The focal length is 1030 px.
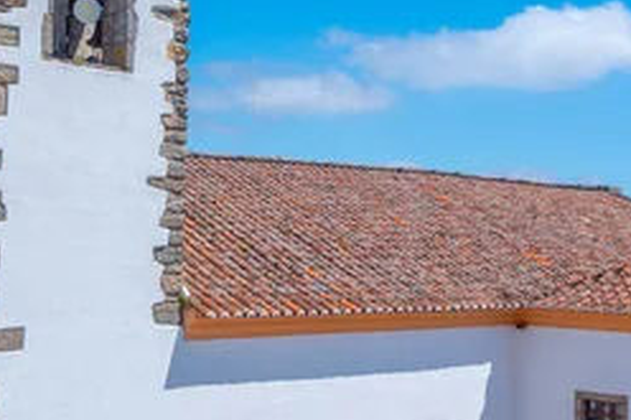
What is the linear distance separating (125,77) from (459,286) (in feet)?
19.0

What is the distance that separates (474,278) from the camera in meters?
14.5

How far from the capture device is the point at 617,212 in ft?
69.8

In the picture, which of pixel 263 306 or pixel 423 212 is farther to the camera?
pixel 423 212

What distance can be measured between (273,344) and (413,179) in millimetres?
7943

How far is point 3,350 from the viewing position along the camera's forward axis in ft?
30.8

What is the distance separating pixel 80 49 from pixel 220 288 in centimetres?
300

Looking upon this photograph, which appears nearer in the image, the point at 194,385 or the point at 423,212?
the point at 194,385

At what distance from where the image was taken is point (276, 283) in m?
12.1

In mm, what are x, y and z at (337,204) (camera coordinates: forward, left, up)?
(16055, -326, 84)

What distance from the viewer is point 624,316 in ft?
42.4

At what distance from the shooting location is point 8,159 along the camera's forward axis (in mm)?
9421

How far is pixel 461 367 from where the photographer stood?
13656 mm

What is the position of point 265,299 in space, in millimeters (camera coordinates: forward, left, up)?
(11533, 561, -992)

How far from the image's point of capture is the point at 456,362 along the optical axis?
535 inches

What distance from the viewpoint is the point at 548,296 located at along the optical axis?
561 inches

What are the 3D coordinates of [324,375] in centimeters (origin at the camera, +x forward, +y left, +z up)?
(1210, -10, -193)

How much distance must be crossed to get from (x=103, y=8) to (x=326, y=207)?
5.96 m

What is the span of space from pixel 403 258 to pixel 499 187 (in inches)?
255

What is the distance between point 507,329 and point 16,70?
7.81 m
